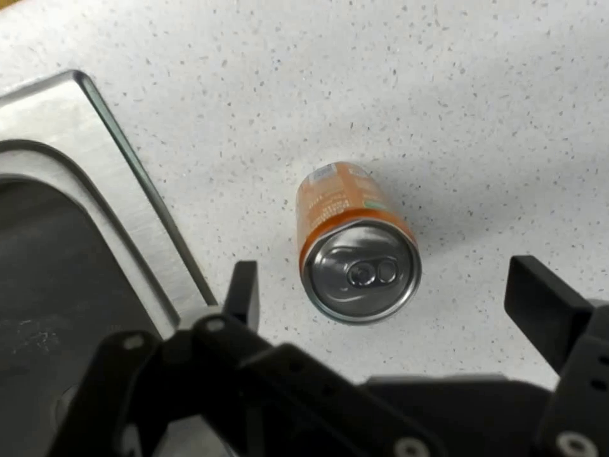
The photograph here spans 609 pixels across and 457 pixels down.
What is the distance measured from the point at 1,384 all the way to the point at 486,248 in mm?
511

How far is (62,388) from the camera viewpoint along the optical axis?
1.656 ft

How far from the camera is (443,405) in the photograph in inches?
3.51

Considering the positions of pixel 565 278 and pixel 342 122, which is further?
pixel 565 278

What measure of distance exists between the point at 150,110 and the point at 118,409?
9.04 inches

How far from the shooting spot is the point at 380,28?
0.888 feet

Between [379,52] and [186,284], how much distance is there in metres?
0.196

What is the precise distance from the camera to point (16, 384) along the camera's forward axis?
49.9 centimetres

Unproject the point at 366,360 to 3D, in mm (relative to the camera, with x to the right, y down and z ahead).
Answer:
(47, 99, 352)

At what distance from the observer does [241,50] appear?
10.65 inches

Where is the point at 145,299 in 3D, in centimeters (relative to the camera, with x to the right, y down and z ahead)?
(-11.3, 5.0, 32.6)

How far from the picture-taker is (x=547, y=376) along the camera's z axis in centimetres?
36.6

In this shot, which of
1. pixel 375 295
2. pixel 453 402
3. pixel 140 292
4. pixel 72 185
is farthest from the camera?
pixel 140 292

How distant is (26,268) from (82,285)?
2.13 inches

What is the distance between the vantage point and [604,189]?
12.34 inches

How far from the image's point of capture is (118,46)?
26.6 centimetres

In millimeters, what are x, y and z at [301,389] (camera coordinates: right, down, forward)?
(-1, 29, 84)

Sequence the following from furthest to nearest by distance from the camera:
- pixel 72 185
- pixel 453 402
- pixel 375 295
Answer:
pixel 72 185, pixel 375 295, pixel 453 402

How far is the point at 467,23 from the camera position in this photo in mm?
272

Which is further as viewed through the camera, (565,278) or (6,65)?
(565,278)

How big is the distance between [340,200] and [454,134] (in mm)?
117

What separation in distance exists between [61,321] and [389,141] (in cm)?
38.2
